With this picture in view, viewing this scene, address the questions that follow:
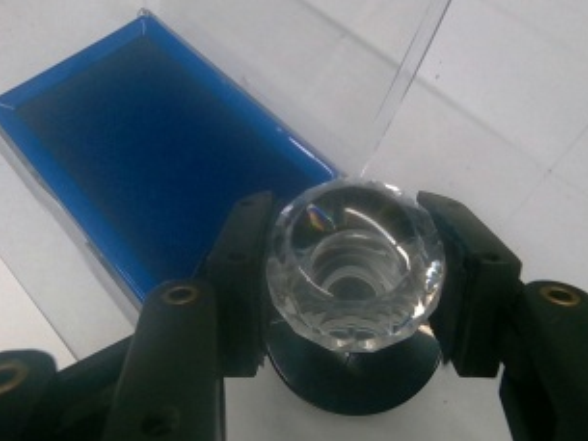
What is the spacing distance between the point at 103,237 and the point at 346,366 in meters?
0.103

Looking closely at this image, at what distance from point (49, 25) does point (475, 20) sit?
22.8cm

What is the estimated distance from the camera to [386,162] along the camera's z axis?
0.592ft

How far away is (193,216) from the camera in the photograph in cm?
15.6

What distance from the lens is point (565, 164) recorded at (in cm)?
17.7

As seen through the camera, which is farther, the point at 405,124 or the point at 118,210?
the point at 405,124

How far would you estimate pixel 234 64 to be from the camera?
209 mm

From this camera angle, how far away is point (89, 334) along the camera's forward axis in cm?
15.3

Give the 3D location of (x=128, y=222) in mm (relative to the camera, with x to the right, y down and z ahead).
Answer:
(-60, 1, 156)

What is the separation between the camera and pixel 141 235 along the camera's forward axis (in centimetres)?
15.3

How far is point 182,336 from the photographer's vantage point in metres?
0.063

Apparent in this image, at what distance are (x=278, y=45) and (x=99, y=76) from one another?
8.7 centimetres

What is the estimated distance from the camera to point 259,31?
21.9 centimetres

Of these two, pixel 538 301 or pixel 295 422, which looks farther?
pixel 295 422

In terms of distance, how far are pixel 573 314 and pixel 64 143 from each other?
7.13 inches

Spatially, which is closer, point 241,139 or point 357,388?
point 357,388

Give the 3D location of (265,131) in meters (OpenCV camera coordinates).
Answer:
(-0.012, -0.036, 0.170)

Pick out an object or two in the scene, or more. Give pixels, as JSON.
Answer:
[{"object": "clear faceted-handled stamp", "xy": [357, 264]}]
